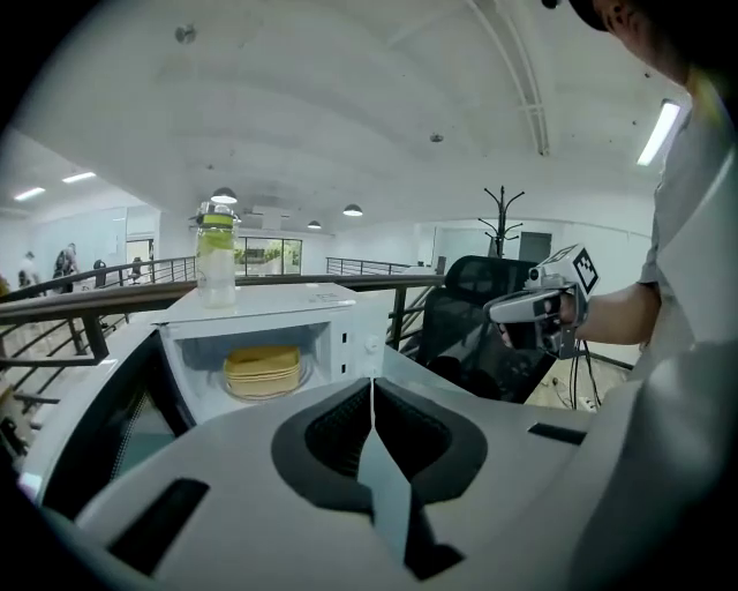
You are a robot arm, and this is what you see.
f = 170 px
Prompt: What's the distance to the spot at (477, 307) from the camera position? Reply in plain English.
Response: Somewhere near 0.6m.

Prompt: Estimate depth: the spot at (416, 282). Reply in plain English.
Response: Depth: 1.1m.

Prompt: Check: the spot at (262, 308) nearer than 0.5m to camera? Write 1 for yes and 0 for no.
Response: 1

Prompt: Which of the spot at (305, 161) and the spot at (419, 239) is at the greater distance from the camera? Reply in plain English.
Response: The spot at (419, 239) is further away.

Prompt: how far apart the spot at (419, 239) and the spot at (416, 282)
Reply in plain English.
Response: My estimate is 3.9m.

